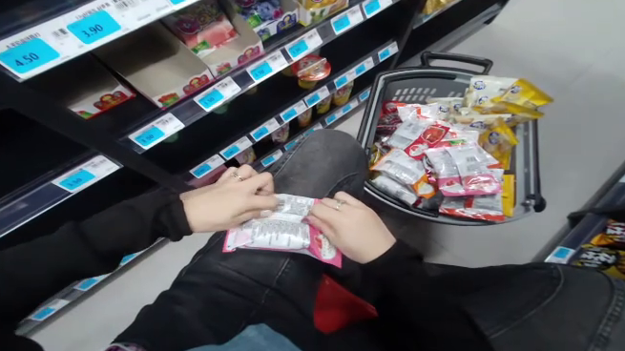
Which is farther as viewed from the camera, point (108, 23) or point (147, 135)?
point (147, 135)

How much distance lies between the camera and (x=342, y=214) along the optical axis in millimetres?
353

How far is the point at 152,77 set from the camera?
476 mm

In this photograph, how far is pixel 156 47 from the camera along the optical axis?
520 mm

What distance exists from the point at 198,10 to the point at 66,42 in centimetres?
25.6

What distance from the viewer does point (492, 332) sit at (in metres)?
0.36

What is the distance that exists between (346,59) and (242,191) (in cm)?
61.3

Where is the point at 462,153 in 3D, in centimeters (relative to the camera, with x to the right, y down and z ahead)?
(29.5, -5.9, 62.3)

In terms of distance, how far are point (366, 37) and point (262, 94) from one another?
31.0 cm

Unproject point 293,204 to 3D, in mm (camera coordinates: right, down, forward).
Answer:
(-24, 45, 373)

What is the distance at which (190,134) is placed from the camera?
712 millimetres

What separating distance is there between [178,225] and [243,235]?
0.233 feet

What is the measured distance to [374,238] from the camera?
34.9cm

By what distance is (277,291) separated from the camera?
35.4 centimetres

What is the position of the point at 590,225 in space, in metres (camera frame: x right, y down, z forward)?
(0.794, 0.187, 0.941)

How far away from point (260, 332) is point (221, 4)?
583 millimetres

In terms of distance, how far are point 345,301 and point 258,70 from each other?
1.650 feet

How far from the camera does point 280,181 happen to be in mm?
412

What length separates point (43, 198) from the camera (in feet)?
1.41
